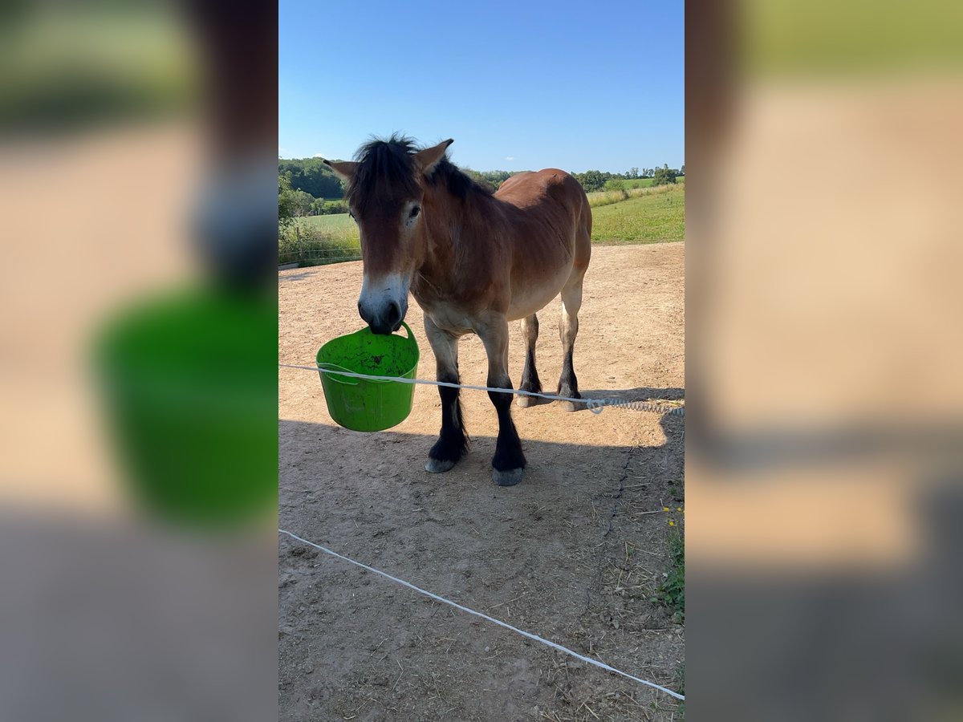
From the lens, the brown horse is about 3.52 meters away.
